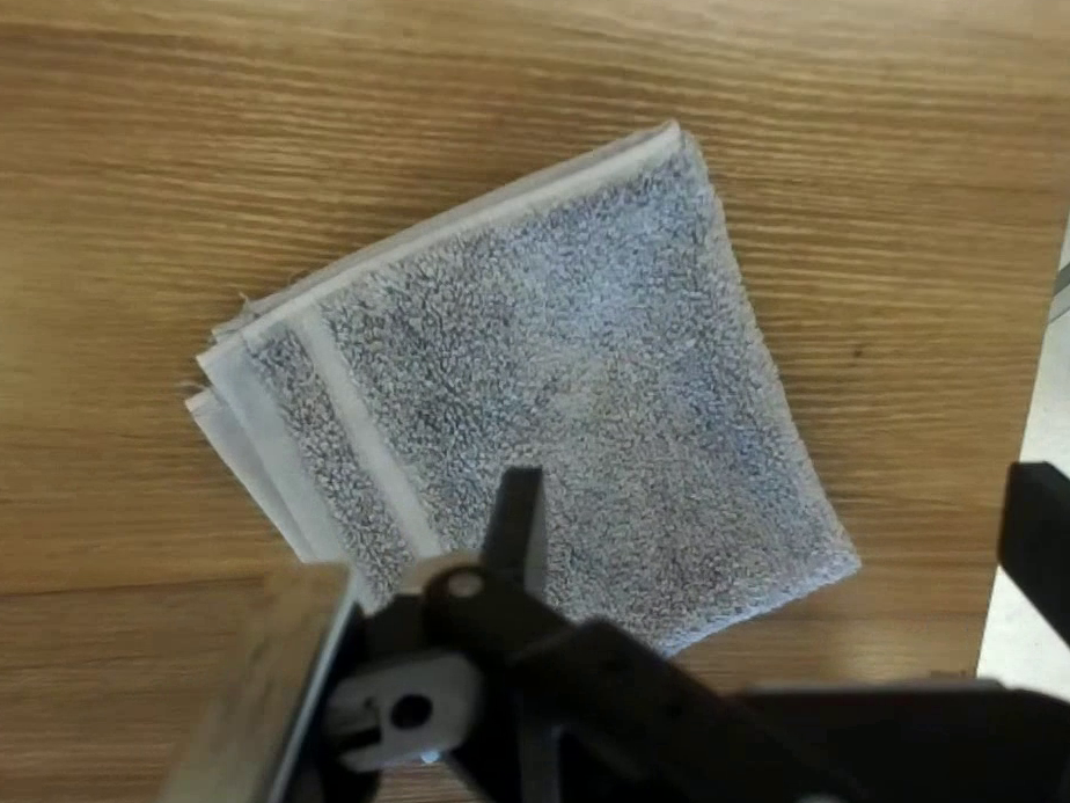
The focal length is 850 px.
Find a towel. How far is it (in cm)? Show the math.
Location: (534, 334)
Edges: (291, 545), (763, 344)
Size in pixels = √((763 − 291)² + (545 − 344)²) = 513 px
Real size ≈ 18.0 cm
Depth = focal length × real size / size in pixels = 850 × 18.0 / 513 = 29.8 cm
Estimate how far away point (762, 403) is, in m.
0.297
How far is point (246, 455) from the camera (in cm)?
29.4
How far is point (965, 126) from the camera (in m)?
0.296
